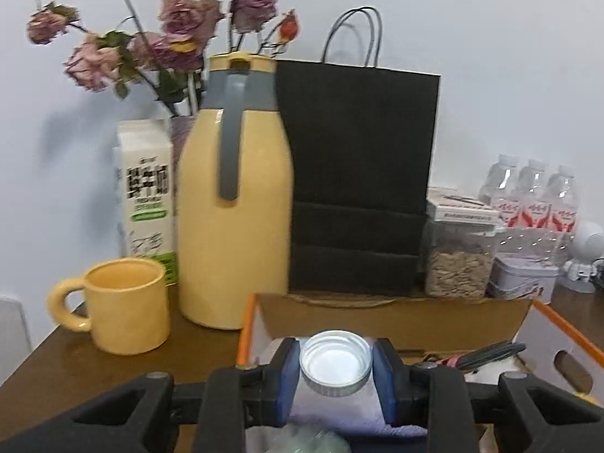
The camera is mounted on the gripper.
(1) which way does the yellow mug need to move to get to the black paper bag near [359, 178]? left or right?
Solution: right
(2) The milk carton near [145, 194] is the target. Which way does the black paper bag near [359, 178] have to move in the image to reach it, right or left?
Solution: left
(3) On screen, is the black paper bag near [359, 178] positioned down or up compared with the yellow mug?
Solution: up
(4) Going by the picture alone, is the open orange-red cardboard box near [589, 350] up or down from the black paper bag near [359, 178]? One word.
Solution: down
